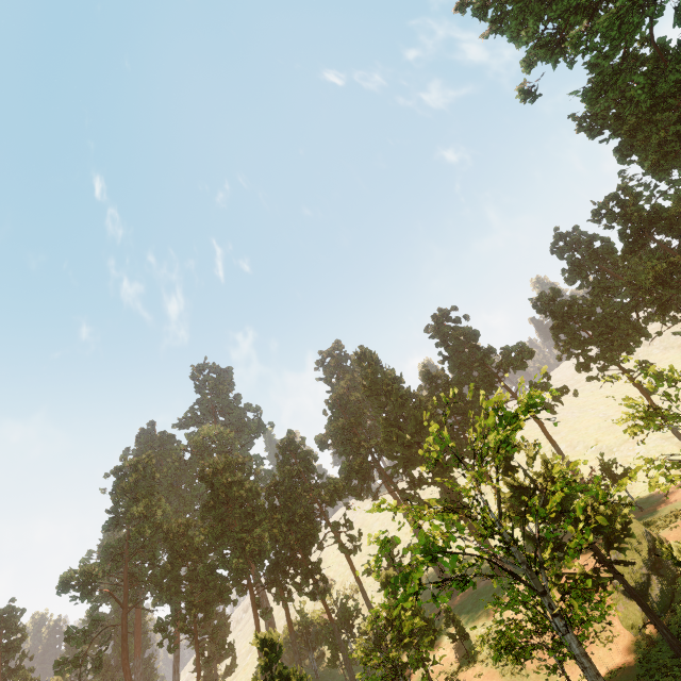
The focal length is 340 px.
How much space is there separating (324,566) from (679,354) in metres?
95.4

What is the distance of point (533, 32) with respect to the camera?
29641 millimetres

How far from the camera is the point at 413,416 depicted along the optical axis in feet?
142

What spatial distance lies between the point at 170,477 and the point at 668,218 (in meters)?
78.5

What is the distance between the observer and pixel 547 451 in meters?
63.7

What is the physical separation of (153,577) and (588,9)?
74523 millimetres

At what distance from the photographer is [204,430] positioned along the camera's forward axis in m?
57.7

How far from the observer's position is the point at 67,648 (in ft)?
227

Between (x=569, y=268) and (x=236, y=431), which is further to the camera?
(x=236, y=431)

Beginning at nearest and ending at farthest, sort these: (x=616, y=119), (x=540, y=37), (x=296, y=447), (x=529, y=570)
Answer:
1. (x=529, y=570)
2. (x=540, y=37)
3. (x=616, y=119)
4. (x=296, y=447)

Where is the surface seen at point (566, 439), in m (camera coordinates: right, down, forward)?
(41.40, 18.22, 62.34)

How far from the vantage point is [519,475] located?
62.5 m

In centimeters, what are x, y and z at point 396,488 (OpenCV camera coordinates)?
(729, 1936, 4441)

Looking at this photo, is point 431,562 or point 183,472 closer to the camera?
point 431,562

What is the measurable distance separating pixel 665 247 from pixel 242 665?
97.1 m

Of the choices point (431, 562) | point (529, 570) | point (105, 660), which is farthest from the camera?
point (105, 660)

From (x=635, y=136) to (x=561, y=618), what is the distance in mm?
44348

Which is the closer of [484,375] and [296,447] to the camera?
[484,375]

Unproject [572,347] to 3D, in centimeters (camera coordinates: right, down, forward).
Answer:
(2701, 80, 3956)

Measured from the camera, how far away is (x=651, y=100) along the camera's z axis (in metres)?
31.3

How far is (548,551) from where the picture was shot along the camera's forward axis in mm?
16531

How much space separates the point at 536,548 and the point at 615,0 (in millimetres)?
36271

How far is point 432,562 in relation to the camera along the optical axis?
1188 cm
